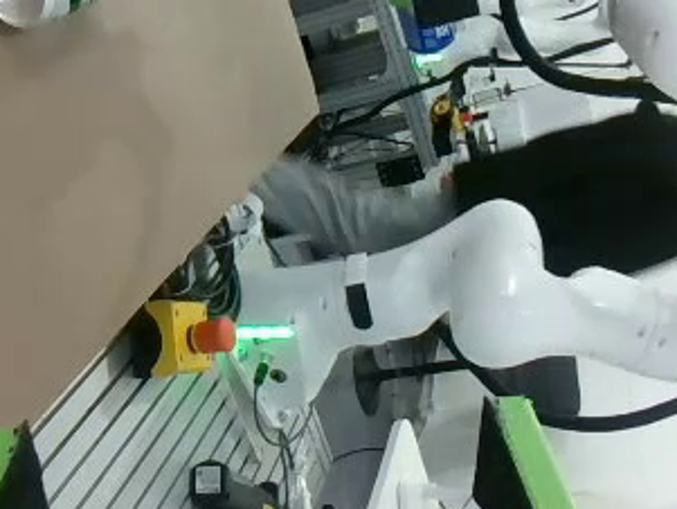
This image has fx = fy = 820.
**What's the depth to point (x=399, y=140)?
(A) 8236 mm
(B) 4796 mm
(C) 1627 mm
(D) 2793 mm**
D

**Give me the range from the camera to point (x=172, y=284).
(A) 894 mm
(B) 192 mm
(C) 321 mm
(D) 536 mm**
A

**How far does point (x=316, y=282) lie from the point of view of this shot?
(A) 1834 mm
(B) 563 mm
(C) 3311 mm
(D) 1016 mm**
D

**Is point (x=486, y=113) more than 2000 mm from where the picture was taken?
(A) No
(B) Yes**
B

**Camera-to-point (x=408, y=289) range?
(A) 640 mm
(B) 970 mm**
B

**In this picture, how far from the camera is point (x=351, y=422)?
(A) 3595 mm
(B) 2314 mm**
A

